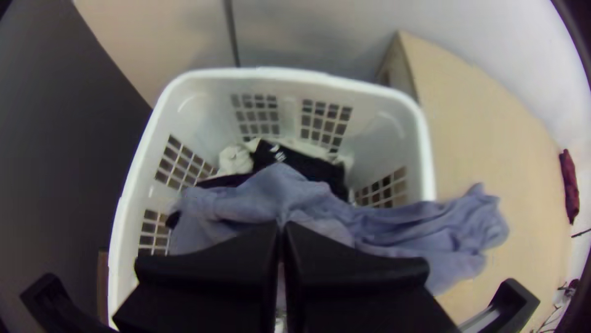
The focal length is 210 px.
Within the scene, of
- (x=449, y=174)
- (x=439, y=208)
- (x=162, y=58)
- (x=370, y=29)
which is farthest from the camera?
(x=162, y=58)

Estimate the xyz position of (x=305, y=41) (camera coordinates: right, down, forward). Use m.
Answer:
(0.062, -0.329, 0.466)

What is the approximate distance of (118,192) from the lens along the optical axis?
31.04 inches

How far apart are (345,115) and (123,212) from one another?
14.23 inches

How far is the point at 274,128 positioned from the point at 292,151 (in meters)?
0.055

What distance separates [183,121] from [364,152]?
1.085 ft

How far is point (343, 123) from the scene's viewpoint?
1.109ft

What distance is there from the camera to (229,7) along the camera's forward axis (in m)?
0.395

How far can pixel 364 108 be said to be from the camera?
295mm

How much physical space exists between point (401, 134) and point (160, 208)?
39.7 cm

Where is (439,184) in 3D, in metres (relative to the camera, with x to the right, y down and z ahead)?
(0.216, 0.019, 0.229)

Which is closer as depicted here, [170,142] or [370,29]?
[170,142]

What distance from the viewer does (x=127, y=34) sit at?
1.510 feet

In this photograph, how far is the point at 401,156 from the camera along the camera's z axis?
0.909 feet

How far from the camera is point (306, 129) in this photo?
380 millimetres

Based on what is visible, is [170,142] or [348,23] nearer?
[170,142]

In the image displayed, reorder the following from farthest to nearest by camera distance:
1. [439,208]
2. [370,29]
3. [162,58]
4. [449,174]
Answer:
[162,58] > [370,29] > [449,174] > [439,208]

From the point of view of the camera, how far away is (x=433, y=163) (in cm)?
23.9

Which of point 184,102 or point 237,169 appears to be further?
point 237,169

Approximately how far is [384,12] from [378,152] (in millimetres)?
322

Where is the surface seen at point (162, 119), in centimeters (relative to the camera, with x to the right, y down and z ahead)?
(-18.1, -7.8, 28.5)

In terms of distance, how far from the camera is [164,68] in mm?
638

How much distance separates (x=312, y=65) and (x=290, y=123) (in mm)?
277
